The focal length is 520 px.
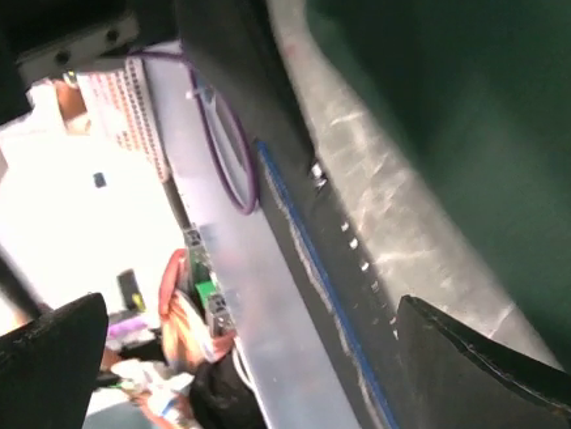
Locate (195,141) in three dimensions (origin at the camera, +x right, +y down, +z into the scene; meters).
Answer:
(-0.111, -0.088, 0.629)

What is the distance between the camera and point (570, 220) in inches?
5.30

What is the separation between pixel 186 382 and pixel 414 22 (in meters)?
0.95

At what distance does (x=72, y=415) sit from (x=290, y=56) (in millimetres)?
225

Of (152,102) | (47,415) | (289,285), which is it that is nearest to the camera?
(47,415)

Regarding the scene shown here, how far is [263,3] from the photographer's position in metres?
0.15

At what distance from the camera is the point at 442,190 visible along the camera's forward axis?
18.4cm

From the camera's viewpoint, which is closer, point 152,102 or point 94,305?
point 94,305

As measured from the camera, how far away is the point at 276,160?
1.182 ft

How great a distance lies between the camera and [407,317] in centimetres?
14.0

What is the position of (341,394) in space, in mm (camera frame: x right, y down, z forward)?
(39, 127, 357)

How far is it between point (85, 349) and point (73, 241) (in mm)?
2690

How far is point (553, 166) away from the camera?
0.14 m

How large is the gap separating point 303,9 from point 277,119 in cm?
12.2

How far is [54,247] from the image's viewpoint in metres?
2.58

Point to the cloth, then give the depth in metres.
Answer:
(519, 76), 0.140 metres

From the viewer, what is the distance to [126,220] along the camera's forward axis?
2657 mm

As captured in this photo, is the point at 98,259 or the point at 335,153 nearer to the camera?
the point at 335,153
